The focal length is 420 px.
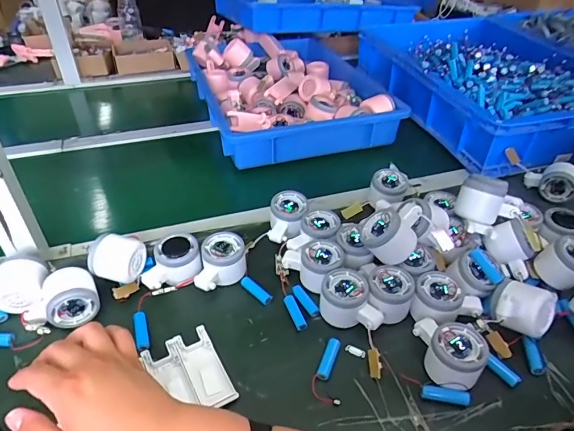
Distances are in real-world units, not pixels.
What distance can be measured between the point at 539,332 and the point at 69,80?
1134 millimetres

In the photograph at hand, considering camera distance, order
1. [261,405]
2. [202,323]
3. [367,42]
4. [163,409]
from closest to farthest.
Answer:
1. [163,409]
2. [261,405]
3. [202,323]
4. [367,42]

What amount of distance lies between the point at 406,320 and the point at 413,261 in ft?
0.254

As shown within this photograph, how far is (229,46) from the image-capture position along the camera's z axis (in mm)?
977

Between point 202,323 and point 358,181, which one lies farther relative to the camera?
point 358,181

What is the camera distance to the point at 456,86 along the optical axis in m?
0.834

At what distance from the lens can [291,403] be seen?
0.448 meters

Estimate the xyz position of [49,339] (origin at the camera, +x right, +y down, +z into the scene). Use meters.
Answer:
(-0.287, 0.149, 0.504)

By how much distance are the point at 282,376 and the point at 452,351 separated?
18.8cm

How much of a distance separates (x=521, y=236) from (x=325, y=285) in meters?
0.281

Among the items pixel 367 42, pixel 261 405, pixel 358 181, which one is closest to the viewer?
pixel 261 405

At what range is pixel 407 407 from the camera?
1.472 ft

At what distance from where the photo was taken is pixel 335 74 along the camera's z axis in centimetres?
108.1

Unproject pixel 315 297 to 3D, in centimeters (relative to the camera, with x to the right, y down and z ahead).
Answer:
(3.7, 10.7, 54.7)

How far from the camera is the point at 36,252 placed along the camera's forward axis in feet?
1.851

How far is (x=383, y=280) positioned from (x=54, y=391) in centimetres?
36.9

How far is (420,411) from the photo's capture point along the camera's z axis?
44.4 cm

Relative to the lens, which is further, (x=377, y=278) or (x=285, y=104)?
(x=285, y=104)

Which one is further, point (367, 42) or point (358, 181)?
point (367, 42)

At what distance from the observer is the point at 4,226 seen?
534mm

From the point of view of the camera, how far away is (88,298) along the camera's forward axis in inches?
20.20

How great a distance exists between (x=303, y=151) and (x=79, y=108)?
27.01 inches

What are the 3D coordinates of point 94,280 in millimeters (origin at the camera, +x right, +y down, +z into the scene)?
(-250, 84, 540)
